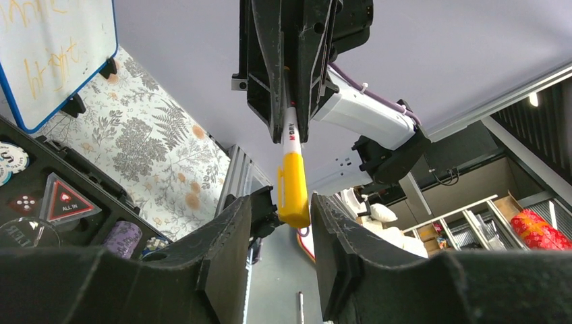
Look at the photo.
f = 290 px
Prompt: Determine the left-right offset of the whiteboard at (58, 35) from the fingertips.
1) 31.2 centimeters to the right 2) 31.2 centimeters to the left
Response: 2

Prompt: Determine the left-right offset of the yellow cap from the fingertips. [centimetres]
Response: 0.5 centimeters to the right.

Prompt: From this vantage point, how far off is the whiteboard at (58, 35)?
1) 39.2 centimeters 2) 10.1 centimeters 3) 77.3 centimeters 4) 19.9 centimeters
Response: 1

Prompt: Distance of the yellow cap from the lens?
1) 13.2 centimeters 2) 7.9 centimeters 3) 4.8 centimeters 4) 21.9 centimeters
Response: 1

